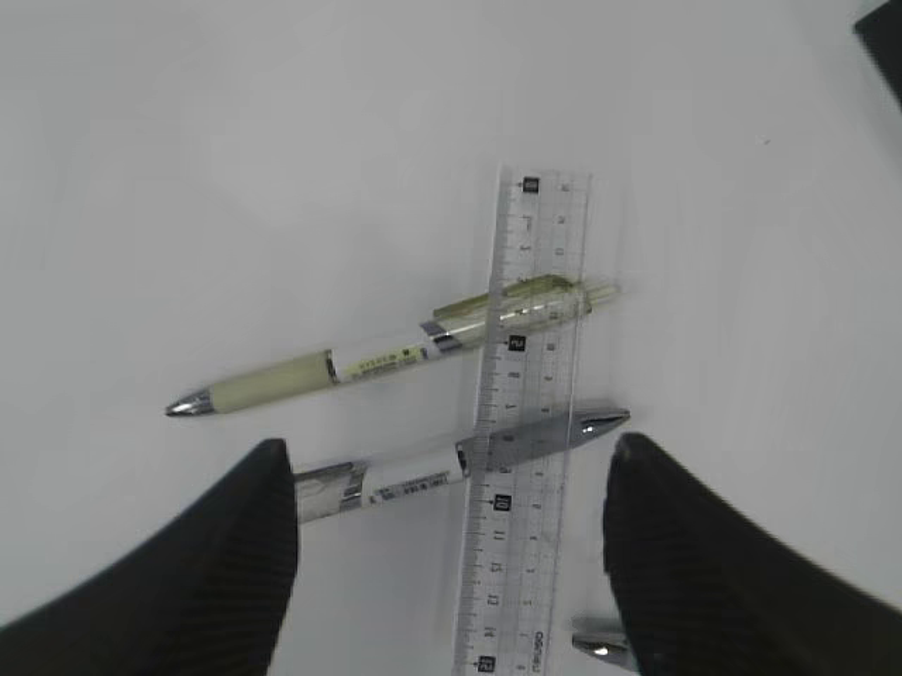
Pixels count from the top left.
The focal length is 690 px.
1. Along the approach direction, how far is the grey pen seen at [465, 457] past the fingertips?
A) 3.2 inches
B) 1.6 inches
A)
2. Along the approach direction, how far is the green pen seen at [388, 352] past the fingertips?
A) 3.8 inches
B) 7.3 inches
A)
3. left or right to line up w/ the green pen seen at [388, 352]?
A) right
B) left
B)
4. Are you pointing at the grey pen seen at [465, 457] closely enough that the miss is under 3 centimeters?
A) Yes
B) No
B)
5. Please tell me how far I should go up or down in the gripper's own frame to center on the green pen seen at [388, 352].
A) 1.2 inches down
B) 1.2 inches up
A)
